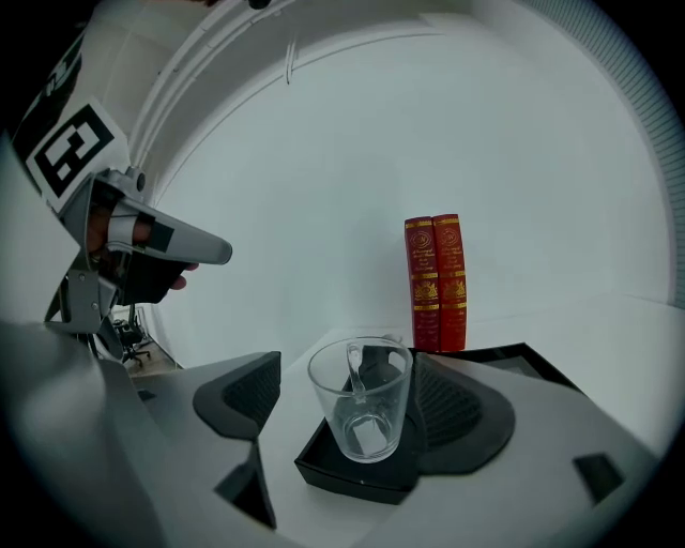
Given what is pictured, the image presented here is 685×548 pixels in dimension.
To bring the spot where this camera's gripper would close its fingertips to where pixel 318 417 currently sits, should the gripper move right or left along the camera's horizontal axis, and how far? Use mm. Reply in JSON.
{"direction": "left", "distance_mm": 24}

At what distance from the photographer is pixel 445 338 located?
0.261 m

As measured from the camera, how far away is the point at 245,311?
68.9 centimetres

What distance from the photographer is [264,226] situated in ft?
1.996

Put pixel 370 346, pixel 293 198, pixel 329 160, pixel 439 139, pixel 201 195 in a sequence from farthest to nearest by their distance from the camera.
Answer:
pixel 201 195
pixel 293 198
pixel 329 160
pixel 439 139
pixel 370 346

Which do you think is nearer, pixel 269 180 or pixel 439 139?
pixel 439 139

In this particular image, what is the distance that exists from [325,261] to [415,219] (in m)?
0.321

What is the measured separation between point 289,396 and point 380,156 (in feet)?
2.107

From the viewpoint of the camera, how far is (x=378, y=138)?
1.416 feet

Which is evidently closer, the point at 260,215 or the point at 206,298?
the point at 260,215

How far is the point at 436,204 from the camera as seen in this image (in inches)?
15.62

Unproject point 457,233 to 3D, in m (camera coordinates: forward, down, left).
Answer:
(0.245, -0.073, -0.203)

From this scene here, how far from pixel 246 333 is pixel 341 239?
0.647 metres

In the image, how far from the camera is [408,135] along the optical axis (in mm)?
398

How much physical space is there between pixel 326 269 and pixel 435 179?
0.431m

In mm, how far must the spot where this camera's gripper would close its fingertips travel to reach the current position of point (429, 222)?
268

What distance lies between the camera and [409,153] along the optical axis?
0.405 metres

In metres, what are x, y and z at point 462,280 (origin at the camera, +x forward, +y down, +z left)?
(0.247, 0.010, -0.213)

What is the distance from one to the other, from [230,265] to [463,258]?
89.2 cm

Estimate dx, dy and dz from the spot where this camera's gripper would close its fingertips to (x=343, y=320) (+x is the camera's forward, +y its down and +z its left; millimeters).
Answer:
(412, 96, -10)

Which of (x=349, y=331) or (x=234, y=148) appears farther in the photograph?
(x=234, y=148)

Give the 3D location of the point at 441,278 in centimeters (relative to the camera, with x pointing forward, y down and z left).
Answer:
(26.1, 0.6, -17.6)

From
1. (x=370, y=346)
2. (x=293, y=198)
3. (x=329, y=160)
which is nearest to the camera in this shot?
(x=370, y=346)

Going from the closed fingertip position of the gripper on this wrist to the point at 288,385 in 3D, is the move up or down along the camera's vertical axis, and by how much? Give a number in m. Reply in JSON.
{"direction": "down", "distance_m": 0.141}

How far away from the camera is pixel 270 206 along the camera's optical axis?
1.946 ft

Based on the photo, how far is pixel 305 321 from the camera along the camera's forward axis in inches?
22.45

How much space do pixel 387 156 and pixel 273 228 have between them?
481 mm
